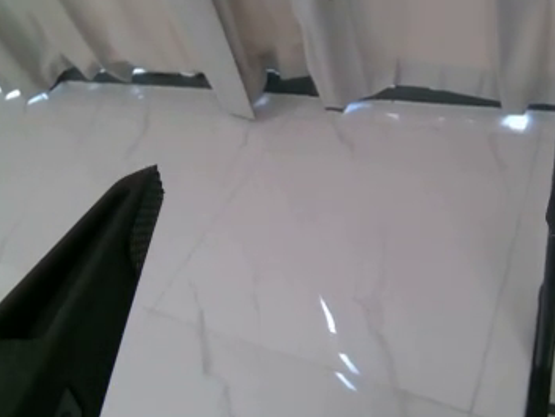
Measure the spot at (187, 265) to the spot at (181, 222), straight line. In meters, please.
about 0.17 meters

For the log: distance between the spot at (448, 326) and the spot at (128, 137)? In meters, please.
about 1.35 meters

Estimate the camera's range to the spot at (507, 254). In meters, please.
about 1.16 meters

